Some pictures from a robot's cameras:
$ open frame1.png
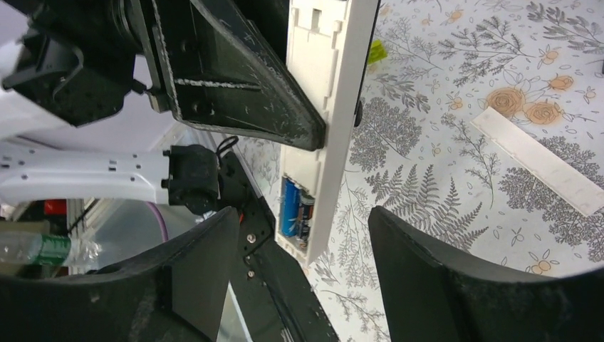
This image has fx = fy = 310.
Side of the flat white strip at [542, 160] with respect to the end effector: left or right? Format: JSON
{"answer": "right"}
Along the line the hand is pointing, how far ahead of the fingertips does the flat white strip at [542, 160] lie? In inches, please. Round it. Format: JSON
{"answer_in": 5}
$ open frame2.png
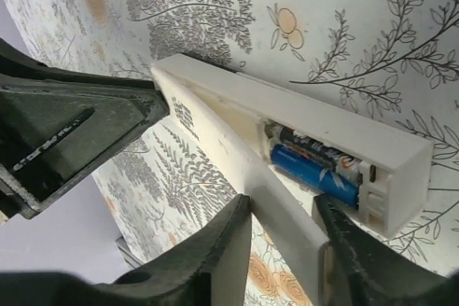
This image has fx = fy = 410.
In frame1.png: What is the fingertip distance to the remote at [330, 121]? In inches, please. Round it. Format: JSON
{"answer_in": 2}
